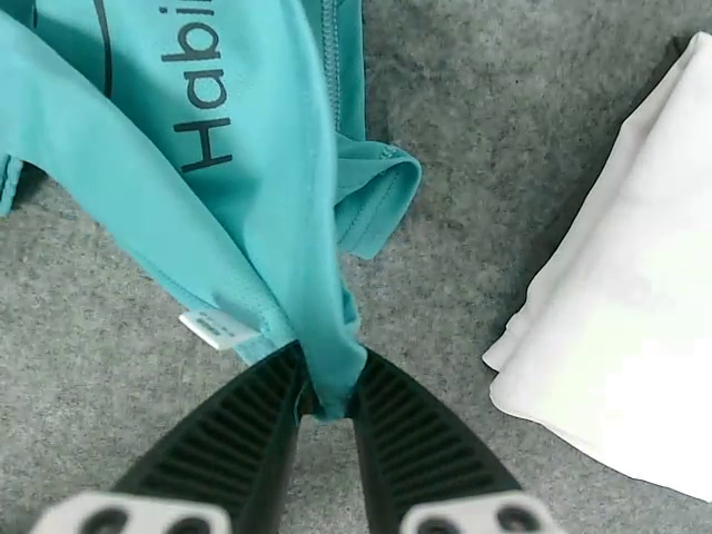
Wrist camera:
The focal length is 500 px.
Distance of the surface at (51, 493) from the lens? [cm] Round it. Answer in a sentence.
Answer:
From the viewpoint of this photo, the surface at (51, 493) is 25 cm away.
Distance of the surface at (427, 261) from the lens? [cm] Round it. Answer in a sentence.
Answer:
The distance from the camera to the surface at (427, 261) is 24 cm.
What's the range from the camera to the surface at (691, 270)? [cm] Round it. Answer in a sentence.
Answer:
The surface at (691, 270) lies at roughly 20 cm from the camera.
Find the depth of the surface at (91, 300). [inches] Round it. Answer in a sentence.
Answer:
Seen from the camera, the surface at (91, 300) lies at a depth of 9 in.
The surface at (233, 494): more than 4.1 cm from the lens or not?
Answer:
yes
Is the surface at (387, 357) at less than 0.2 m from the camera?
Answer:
no
